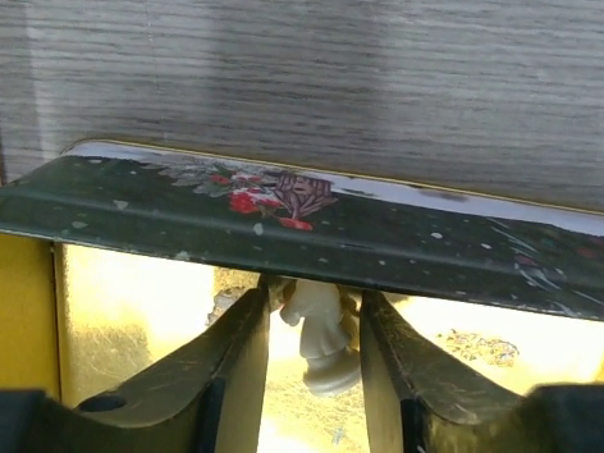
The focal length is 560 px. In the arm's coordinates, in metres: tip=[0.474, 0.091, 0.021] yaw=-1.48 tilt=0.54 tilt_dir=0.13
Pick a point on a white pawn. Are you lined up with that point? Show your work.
White pawn: pixel (311, 305)
Spot straight below the gripper: (310, 301)
Offset right in the picture ≈ 0.000 m
Offset up in the picture ≈ -0.001 m
Picture right, in the arm's axes = (cos(yaw), sin(yaw)) = (cos(-1.48), sin(-1.48)) = (0.091, -0.996)
Picture up, in the arm's axes = (-sin(yaw), cos(yaw)) = (0.996, 0.091)
Move = offset right × picture right + offset up × picture up = 0.000 × (0.091, -0.996) + (-0.001) × (0.996, 0.091) = (-0.001, 0.000) m
New position = tip + move = (0.474, 0.091) + (-0.001, 0.000) = (0.473, 0.091) m
Length of the move = √((-0.001)² + 0.000²) = 0.001 m
Lined up (within 0.02 m)? 0.001 < 0.02, so yes
